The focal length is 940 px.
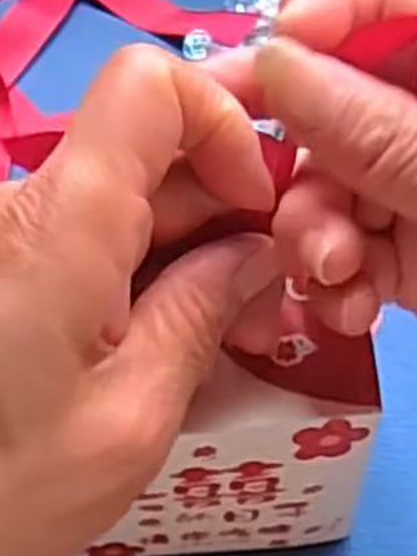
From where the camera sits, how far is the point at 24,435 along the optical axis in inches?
6.63

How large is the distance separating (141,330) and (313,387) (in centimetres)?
5.3

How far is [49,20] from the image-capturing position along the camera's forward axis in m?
0.401

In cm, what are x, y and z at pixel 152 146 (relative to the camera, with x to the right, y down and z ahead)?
(-1.1, -2.5, 17.8)

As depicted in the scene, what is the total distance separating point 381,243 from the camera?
208 mm

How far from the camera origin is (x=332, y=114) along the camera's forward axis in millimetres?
175

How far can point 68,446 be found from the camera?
0.172 meters

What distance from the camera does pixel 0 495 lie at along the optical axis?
16.8cm

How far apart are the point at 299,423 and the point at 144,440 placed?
0.050 metres

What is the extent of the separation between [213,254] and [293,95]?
0.134 ft

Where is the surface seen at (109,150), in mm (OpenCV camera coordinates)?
(-18, -24, 174)

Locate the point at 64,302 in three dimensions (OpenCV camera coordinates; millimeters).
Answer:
(-25, 4, 168)

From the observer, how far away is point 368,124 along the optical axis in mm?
174

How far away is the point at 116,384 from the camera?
0.180 meters

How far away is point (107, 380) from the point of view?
0.590 feet
